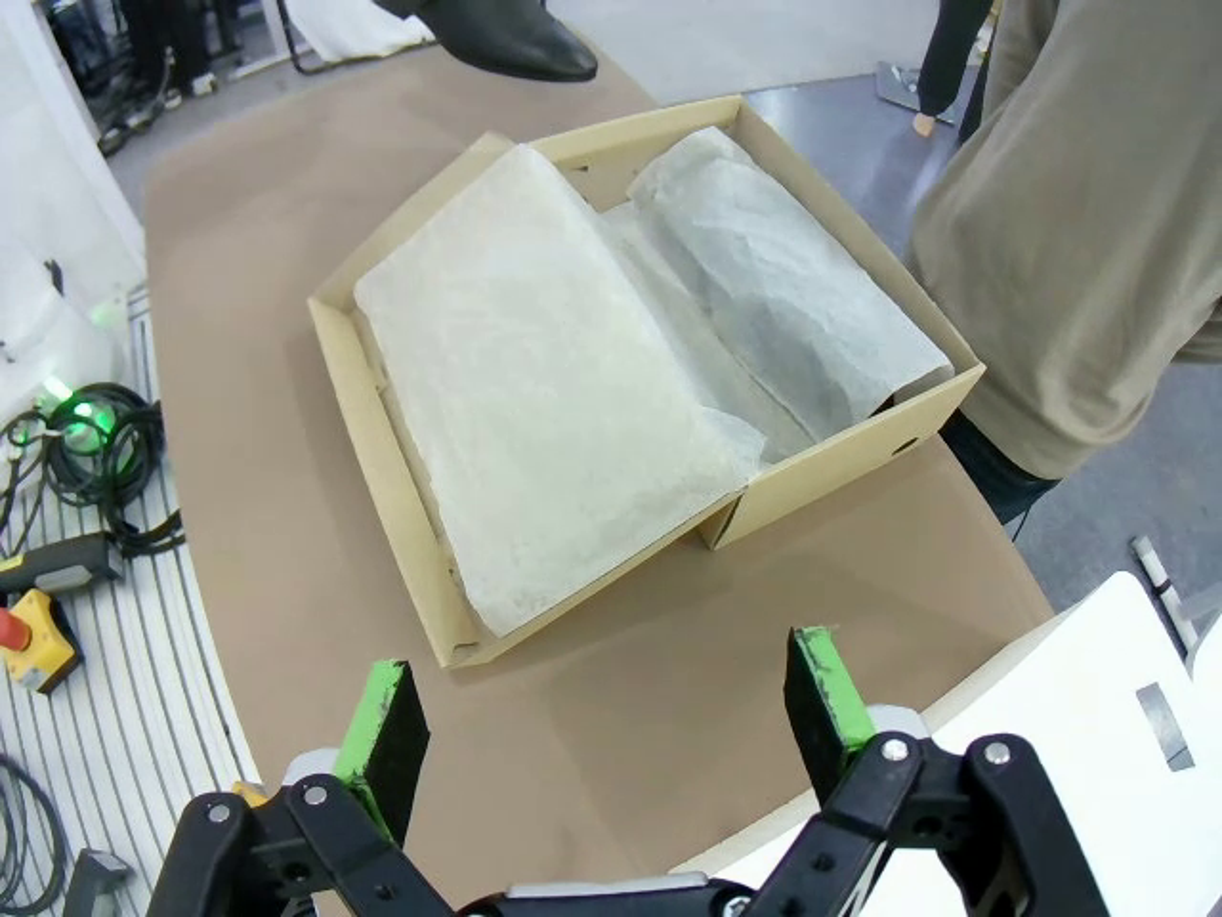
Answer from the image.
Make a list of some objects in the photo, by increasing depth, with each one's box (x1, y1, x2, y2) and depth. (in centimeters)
white tissue paper: [355, 147, 747, 636], 44.9 cm
white tissue paper: [628, 128, 953, 441], 49.1 cm
open cardboard box: [309, 97, 983, 667], 55.2 cm
coiled black cable: [0, 382, 185, 556], 62.0 cm

